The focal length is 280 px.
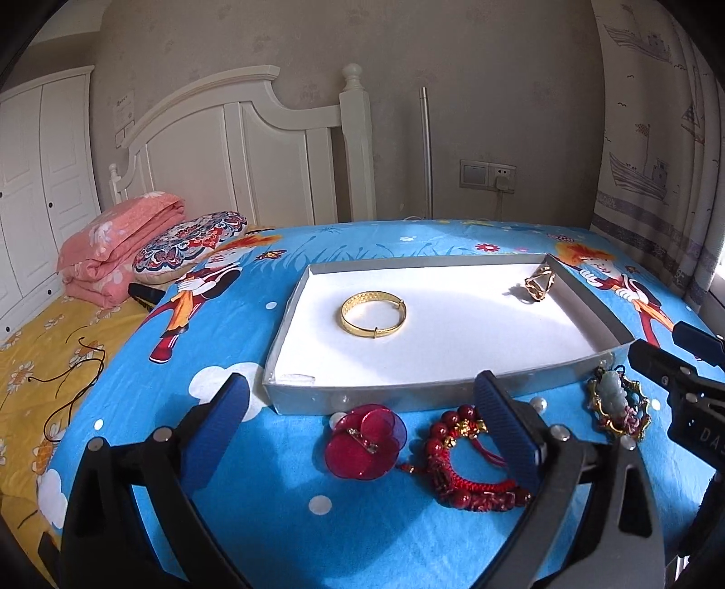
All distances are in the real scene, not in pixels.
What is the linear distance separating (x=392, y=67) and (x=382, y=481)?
94.5 cm

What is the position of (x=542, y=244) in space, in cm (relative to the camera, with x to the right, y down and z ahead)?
(31.5, -9.4, 40.8)

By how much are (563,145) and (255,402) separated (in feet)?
3.22

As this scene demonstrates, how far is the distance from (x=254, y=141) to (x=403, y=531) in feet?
3.41

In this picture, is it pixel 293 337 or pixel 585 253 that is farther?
pixel 585 253

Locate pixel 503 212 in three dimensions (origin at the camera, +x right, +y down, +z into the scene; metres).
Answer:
(0.447, -0.271, 0.771)

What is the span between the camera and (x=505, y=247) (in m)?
0.40

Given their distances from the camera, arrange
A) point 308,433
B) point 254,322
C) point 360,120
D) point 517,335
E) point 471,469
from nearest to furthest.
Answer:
point 471,469 < point 308,433 < point 517,335 < point 254,322 < point 360,120

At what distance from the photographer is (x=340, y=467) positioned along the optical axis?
0.422 feet

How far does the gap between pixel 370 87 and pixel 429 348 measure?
2.702 feet

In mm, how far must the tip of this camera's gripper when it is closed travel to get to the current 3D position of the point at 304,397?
54

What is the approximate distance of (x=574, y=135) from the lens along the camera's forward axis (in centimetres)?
56.4

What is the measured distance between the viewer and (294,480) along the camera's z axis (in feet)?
0.44

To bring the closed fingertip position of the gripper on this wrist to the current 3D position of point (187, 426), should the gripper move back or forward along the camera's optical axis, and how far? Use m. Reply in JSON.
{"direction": "back", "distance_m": 0.062}

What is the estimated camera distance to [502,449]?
0.251 feet

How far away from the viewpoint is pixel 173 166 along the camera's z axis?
927 mm

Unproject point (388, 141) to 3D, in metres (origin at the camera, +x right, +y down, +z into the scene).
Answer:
(0.082, -0.482, 0.759)

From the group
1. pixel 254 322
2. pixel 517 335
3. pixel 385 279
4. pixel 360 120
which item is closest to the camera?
pixel 517 335

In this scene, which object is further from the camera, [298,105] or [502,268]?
[298,105]

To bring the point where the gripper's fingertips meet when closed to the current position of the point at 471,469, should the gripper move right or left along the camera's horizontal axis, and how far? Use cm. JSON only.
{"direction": "right", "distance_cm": 6.4}

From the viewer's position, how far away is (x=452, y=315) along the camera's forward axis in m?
0.26

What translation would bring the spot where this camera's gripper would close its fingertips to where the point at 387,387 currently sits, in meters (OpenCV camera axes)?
(0.015, 0.017, 0.026)

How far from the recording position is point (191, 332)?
0.870 ft

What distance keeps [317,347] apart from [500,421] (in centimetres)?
17.3

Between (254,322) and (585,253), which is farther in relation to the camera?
(585,253)

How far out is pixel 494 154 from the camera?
0.69 meters

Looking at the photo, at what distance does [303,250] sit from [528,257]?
0.32 m
